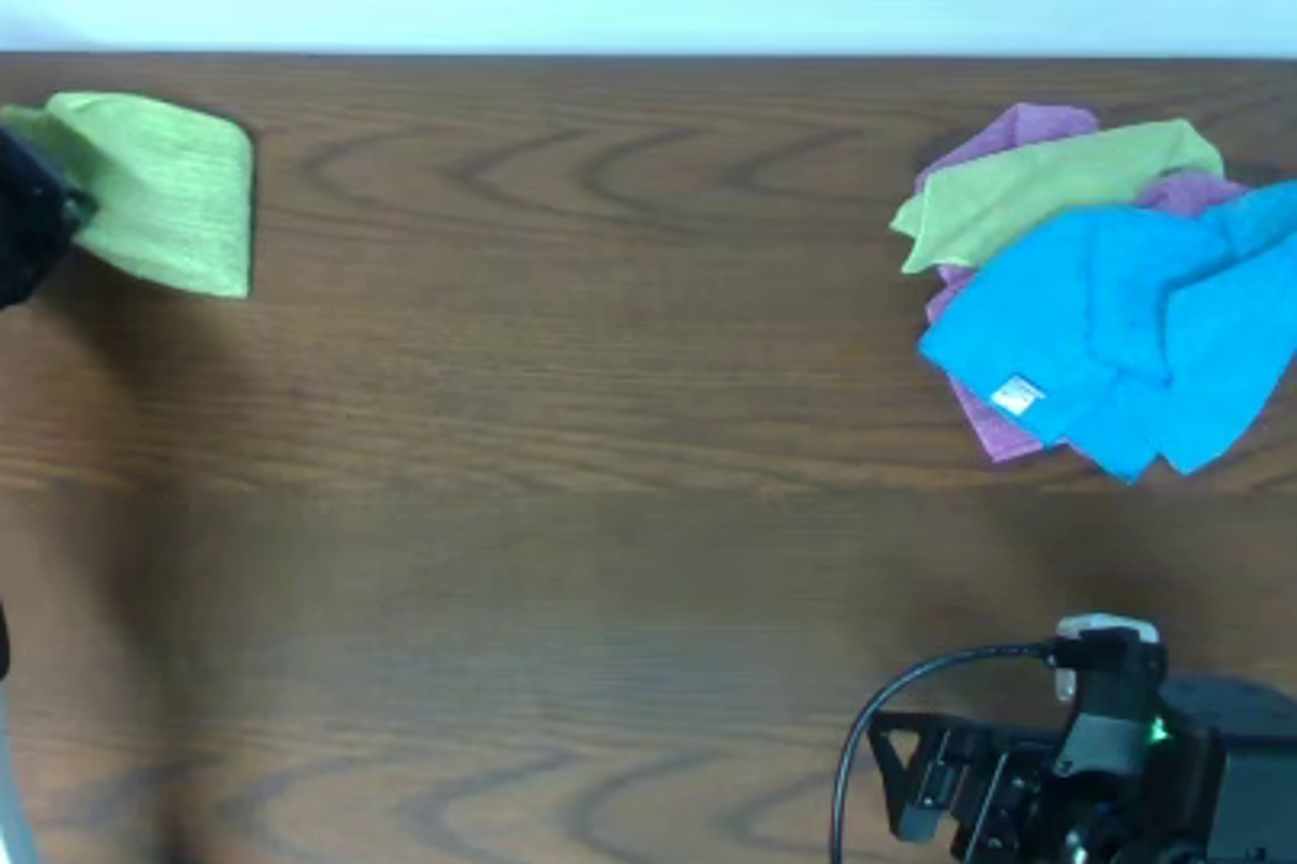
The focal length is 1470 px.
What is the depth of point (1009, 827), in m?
0.696
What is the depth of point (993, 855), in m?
0.699
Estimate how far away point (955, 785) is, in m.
0.703
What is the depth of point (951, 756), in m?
0.696
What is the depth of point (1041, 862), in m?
0.687
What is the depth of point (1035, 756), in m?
0.687
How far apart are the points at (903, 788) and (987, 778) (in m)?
0.051
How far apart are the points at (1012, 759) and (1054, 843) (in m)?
0.042
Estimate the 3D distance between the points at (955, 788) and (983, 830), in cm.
2.4
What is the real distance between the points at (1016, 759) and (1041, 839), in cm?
3.9
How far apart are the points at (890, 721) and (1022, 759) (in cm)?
8.6
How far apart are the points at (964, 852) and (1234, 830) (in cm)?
14.3
